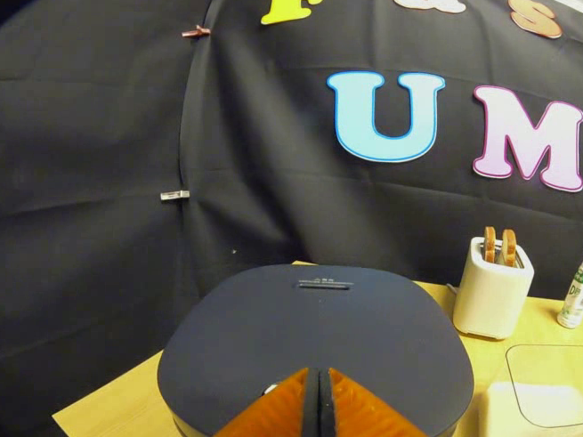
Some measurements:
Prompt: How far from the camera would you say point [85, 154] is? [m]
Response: 0.602 metres

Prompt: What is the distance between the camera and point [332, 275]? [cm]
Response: 27.1 centimetres

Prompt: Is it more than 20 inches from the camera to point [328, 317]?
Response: no

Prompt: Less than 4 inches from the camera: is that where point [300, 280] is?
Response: no

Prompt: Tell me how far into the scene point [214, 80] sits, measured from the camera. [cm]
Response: 88.2 centimetres

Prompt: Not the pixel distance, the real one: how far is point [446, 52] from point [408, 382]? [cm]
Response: 90.7 centimetres

